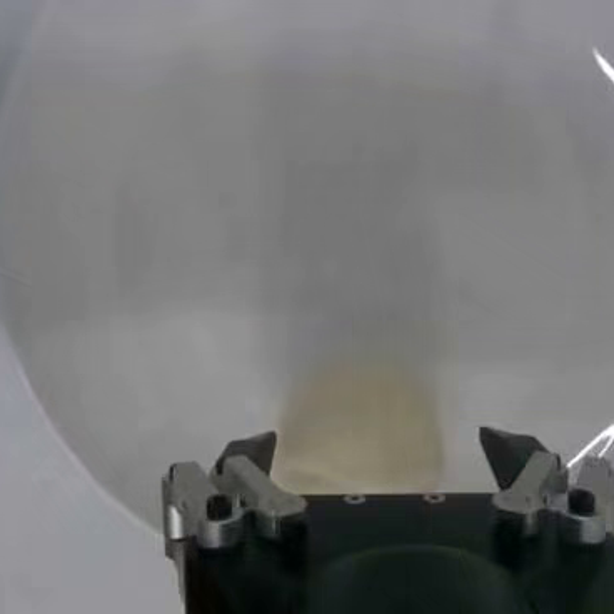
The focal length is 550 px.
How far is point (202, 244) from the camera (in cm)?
24.1
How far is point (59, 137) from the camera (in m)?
0.213
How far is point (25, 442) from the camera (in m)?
0.240
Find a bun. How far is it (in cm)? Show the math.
Pixel: (361, 417)
Opposite edges: (277, 427), (441, 427)
Apparent size = 441 - 277 = 164 px
Real size: about 8.2 cm
Distance = focal length * real size / apparent size = 550 * 8.2 / 164 = 27.5 cm
